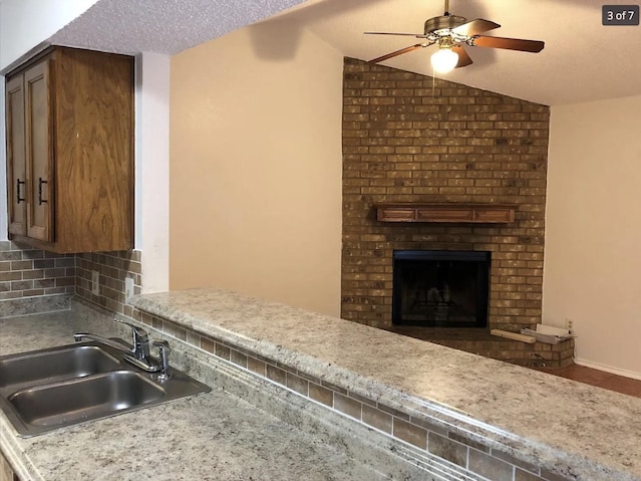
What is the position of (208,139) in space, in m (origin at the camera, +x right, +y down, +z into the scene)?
(-0.83, -0.74, 3.99)

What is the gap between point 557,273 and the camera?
16.8 ft

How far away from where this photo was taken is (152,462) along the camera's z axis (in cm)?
128

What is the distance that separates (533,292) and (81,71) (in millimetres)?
4443

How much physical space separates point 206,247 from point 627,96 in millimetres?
3721

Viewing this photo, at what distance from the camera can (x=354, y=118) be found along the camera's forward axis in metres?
5.09

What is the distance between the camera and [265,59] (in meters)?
4.34

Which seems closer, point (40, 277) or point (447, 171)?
point (40, 277)

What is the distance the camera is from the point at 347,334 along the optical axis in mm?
1498

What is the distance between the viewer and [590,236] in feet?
16.1

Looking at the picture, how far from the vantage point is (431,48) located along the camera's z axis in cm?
429

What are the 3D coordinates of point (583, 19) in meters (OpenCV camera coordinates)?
(1.60, -1.34, 3.31)

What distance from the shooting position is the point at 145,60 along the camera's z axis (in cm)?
214

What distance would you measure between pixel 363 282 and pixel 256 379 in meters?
3.61

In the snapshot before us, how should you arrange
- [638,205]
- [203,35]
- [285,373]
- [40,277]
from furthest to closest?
[638,205], [40,277], [203,35], [285,373]

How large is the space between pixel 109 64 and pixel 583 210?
169 inches

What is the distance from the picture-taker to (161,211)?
2233 mm

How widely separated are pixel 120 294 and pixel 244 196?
2.01 meters

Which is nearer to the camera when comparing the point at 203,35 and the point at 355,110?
the point at 203,35

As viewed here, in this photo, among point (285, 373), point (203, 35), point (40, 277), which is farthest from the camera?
point (40, 277)

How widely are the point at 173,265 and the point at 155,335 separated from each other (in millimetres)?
1896

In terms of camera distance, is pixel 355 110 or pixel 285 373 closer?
pixel 285 373

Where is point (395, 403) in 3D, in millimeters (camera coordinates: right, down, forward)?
(151, 327, 1092)
